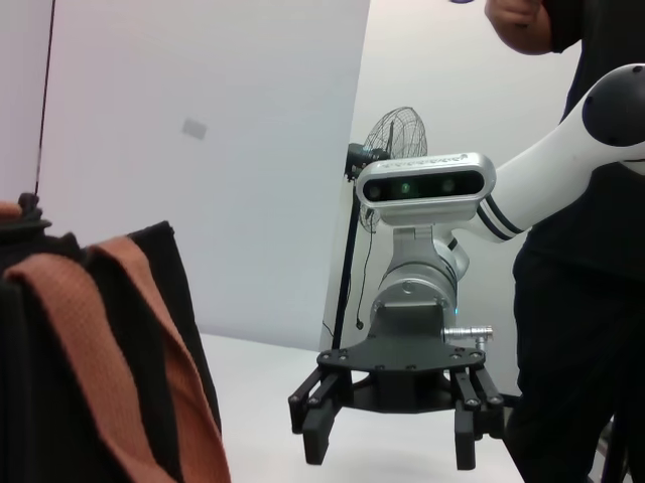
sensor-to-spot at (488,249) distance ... 279 cm.
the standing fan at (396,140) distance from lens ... 273 cm.
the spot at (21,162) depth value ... 77 cm.
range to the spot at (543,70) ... 267 cm.
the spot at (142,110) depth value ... 80 cm.
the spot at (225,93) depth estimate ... 79 cm.
